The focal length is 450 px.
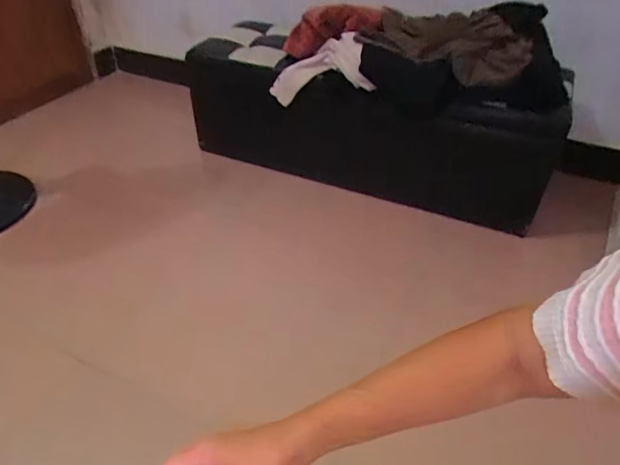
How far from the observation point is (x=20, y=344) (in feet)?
3.315

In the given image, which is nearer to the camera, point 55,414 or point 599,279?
point 599,279

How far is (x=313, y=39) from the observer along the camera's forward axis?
4.311ft

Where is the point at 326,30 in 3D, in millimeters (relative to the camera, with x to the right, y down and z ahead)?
(47, -579, 1306)

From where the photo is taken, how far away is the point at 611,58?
134.5 cm

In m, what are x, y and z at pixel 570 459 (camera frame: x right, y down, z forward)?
(0.471, 0.410, 0.821)

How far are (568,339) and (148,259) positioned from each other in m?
1.852

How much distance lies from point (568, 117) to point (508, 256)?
49.2 centimetres

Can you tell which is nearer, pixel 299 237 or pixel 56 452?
pixel 56 452

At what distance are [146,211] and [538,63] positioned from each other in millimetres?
1487

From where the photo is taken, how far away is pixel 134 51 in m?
2.388

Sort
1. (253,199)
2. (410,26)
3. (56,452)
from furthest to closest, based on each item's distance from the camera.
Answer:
1. (253,199)
2. (410,26)
3. (56,452)

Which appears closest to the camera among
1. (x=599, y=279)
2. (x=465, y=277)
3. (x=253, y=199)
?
(x=599, y=279)

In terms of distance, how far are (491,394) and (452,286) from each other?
4.315ft

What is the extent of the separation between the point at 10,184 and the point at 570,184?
6.078ft

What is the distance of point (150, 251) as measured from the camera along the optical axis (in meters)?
1.942

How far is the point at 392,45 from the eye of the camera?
1228mm

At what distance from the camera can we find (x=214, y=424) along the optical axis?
105.1cm

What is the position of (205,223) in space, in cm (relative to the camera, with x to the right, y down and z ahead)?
(-44.3, -3.7, 191.9)

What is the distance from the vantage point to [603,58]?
133.2cm

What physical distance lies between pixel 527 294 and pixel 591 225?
0.327m

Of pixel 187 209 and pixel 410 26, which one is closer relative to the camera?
pixel 410 26

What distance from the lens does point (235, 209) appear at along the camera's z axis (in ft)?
6.107
